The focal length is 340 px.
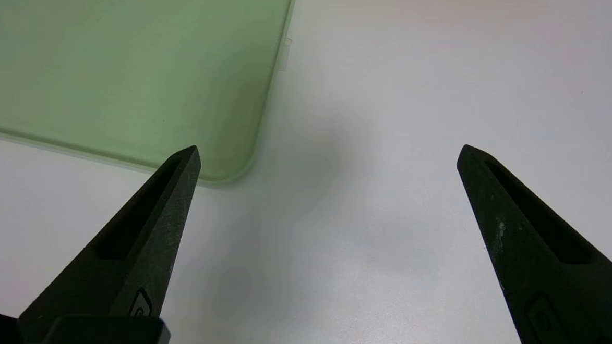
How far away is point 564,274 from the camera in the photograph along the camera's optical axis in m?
0.07

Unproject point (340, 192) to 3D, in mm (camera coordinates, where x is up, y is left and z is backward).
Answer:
(-17, -28, -278)

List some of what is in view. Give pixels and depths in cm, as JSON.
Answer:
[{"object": "tabletop", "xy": [358, 273], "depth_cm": 26.9}]

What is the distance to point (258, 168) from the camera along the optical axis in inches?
11.12

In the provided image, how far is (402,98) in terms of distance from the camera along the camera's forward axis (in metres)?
0.29

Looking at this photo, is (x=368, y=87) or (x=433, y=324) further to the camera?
(x=368, y=87)

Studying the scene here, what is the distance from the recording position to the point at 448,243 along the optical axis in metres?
0.27

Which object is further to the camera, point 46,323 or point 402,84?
point 402,84

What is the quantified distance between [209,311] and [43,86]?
0.25 meters

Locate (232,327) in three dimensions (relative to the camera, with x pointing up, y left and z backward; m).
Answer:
(-0.122, 0.058, -0.265)

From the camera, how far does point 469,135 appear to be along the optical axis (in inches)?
11.11

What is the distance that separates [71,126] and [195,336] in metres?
0.21

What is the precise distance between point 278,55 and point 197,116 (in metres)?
0.09

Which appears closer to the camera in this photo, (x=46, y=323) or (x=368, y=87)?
(x=46, y=323)

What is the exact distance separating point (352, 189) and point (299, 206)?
4.6 cm

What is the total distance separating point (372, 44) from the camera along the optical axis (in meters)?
0.30

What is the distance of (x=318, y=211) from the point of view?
276mm

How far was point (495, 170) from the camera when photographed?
0.321 feet
